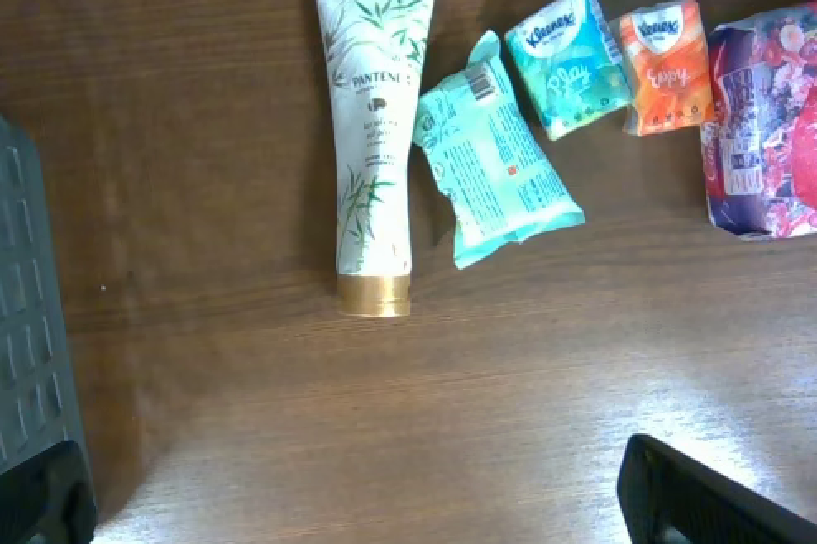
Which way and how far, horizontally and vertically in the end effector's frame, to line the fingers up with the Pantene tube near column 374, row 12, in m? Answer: You'd move 0.010 metres right and 0.074 metres up.
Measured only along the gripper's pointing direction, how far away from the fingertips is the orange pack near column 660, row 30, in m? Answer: That'd be 0.291 metres.
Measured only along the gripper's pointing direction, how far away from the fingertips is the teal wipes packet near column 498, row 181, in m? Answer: That'd be 0.250 metres.
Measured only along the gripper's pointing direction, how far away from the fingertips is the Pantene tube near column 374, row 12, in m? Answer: That'd be 0.296 metres.
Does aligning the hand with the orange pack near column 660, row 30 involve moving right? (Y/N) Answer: Y
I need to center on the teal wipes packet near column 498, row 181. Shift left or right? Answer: Should be right.
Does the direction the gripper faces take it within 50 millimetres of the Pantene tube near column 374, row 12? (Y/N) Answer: N
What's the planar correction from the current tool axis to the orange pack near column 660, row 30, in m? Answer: It's 0.186 metres right and 0.065 metres up.
